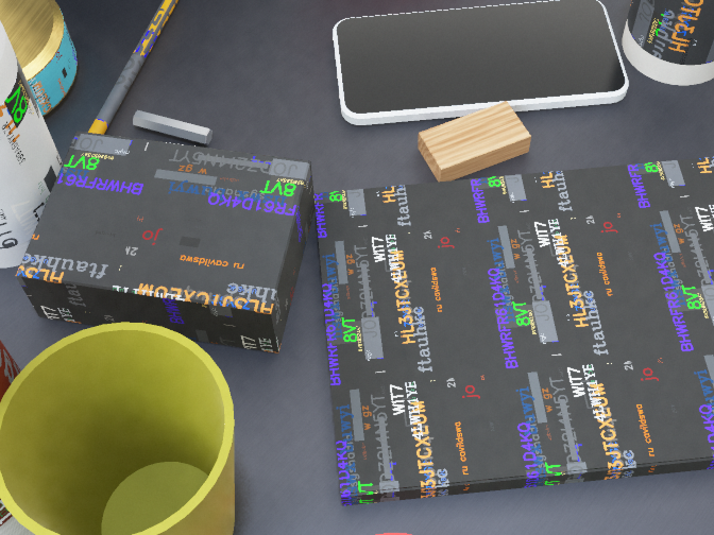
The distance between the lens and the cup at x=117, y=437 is 0.402 m.
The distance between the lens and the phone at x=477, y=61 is 0.534 m.
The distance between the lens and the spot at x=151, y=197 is 0.457 m.
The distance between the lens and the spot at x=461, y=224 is 0.475 m.
